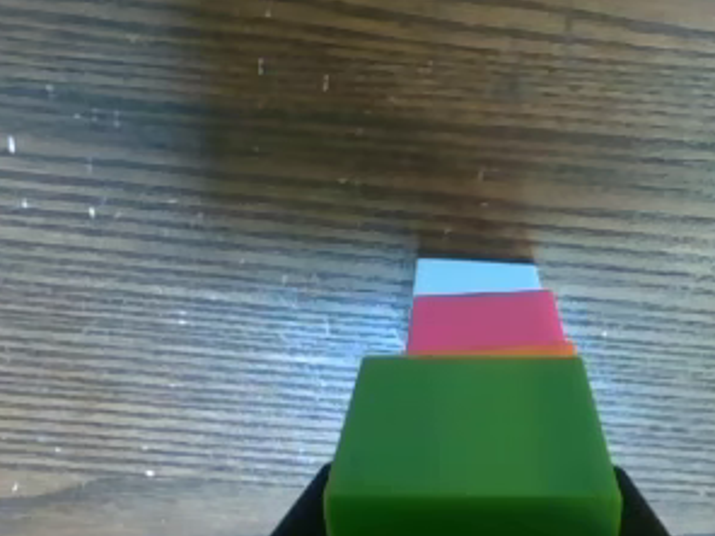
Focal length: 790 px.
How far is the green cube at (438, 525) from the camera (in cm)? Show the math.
Real size ≈ 2.7 cm
Opposite edges: (327, 525), (617, 525)
Size in the image = 617 - 327 = 290 px
Distance from the camera = focal length · real size / size in the image = 790 · 2.7 / 290 = 7.4 cm
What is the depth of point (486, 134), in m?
0.160
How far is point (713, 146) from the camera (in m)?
0.162
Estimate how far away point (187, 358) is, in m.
0.176
